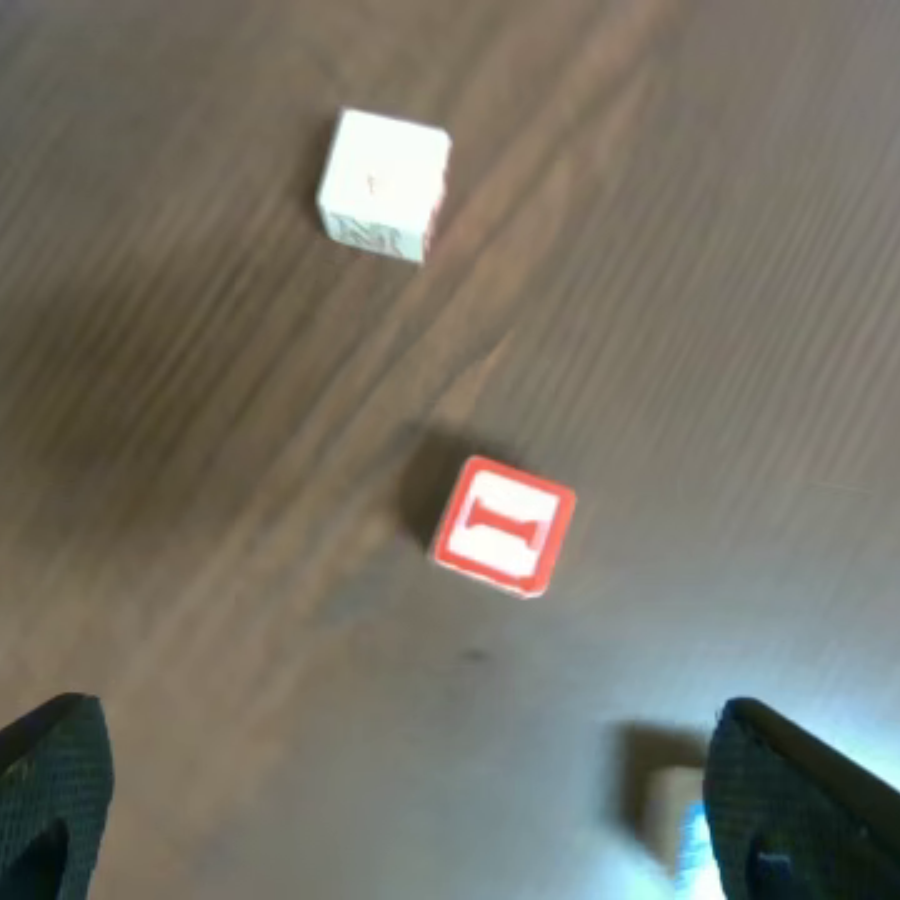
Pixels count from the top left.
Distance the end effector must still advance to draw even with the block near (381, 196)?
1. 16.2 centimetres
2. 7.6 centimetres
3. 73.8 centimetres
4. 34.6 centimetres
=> 1.
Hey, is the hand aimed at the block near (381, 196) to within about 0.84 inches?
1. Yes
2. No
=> 2.
